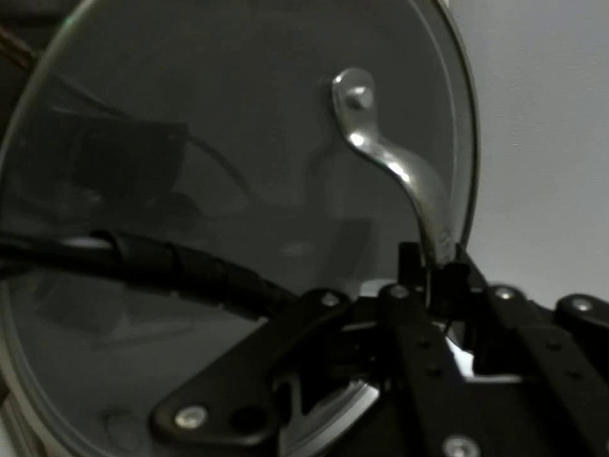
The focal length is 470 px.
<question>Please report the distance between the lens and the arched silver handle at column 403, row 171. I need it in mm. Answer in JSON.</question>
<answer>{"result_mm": 152}</answer>
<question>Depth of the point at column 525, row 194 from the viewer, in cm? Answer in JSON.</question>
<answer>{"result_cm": 35.2}</answer>
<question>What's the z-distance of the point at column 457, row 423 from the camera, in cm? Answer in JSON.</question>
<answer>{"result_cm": 7.4}</answer>
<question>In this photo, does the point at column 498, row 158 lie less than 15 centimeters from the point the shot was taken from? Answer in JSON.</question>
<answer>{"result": false}</answer>
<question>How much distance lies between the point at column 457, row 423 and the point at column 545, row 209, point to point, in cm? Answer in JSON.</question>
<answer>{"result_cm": 31.9}</answer>
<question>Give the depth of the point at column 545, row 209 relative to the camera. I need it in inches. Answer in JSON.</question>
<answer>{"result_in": 13.6}</answer>
